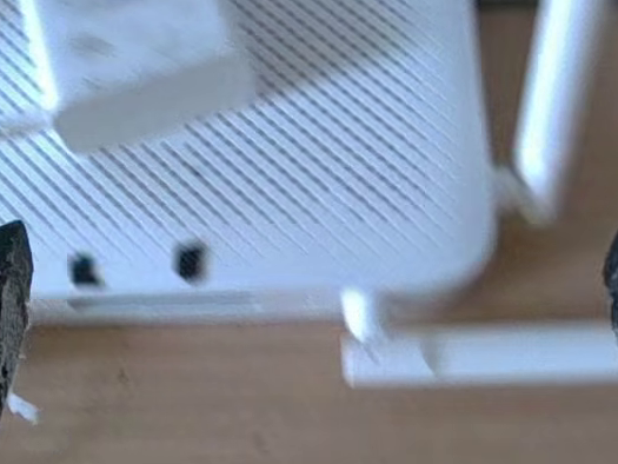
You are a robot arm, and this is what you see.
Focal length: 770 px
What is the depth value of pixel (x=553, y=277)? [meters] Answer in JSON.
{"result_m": 0.264}

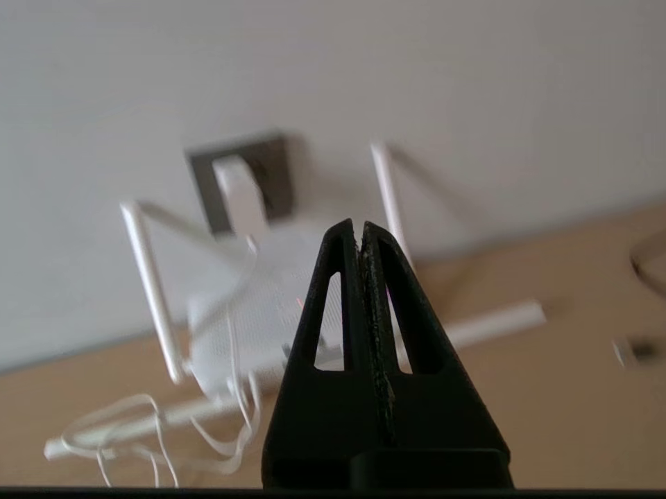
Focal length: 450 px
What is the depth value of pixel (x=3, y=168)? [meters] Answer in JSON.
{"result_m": 0.365}

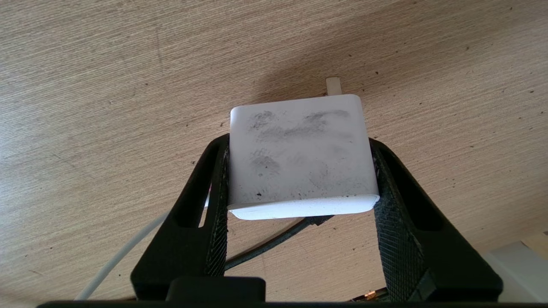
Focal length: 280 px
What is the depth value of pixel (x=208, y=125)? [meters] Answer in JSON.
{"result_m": 0.124}

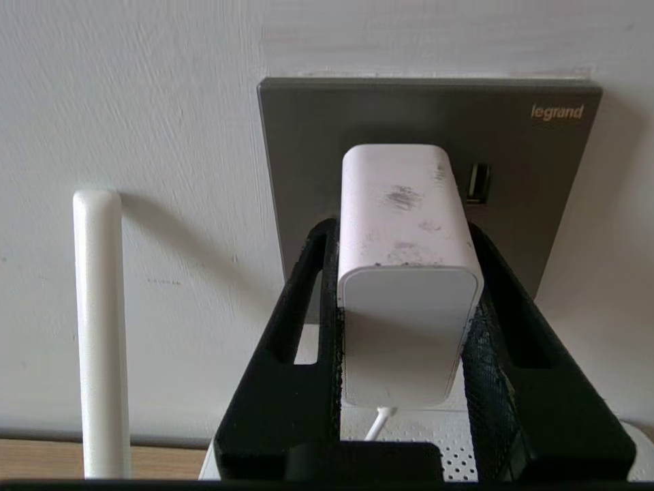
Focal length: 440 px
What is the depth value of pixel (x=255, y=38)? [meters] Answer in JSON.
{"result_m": 0.118}

